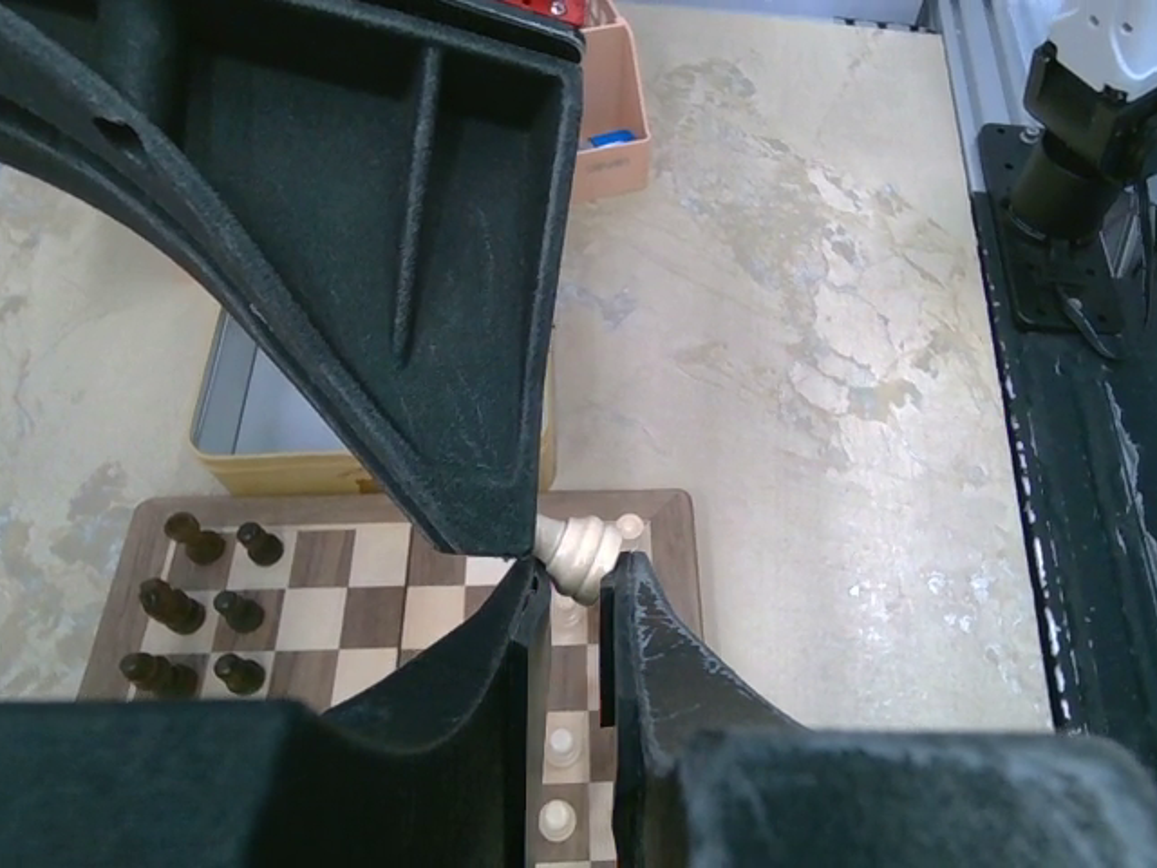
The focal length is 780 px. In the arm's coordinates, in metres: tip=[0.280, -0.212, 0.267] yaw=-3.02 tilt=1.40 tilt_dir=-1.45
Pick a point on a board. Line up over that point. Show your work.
Board: pixel (362, 595)
Going straight down, the gripper lands at: (590, 573)
Gap right in the picture ≈ -0.123 m
Gap up in the picture ≈ 0.080 m (as if seen from straight overhead; perspective puts the point's pixel below the landing spot)
Picture right, in the arm's axes = (cos(yaw), sin(yaw)) = (cos(-3.02), sin(-3.02)) = (-0.993, -0.121)
Picture up, in the arm's axes = (-sin(yaw), cos(yaw)) = (0.121, -0.993)
Move = gap right × picture right + gap up × picture up = -0.123 × (-0.993, -0.121) + 0.080 × (0.121, -0.993) = (0.132, -0.065) m
New position = tip + move = (0.280, -0.212) + (0.132, -0.065) = (0.412, -0.277) m
Length of the move = √(0.132² + (-0.065)²) = 0.147 m
Lined up before the move (within 0.02 m)? 0.147 ≥ 0.02, so no
